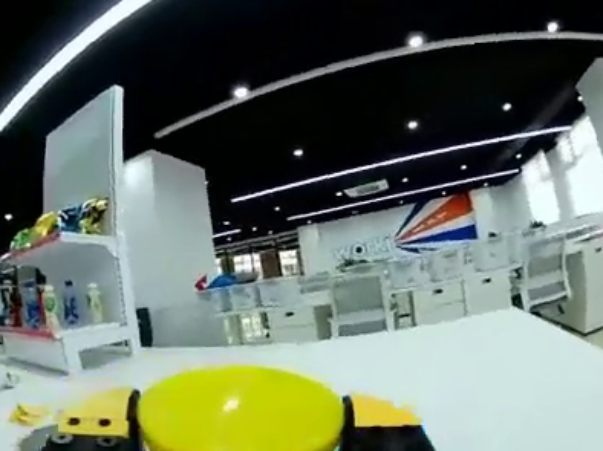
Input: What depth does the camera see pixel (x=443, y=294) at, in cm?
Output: Somewhere near 222.1 cm.
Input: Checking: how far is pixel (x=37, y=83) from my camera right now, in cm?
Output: About 150.2 cm from the camera.
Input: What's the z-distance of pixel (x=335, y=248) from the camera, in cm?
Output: The depth is 600.3 cm.
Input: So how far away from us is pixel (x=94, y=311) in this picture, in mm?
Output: About 1098 mm.
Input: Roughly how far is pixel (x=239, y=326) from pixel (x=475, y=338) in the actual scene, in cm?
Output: ~229.4 cm
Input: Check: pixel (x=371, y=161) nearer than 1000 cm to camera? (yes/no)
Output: Yes
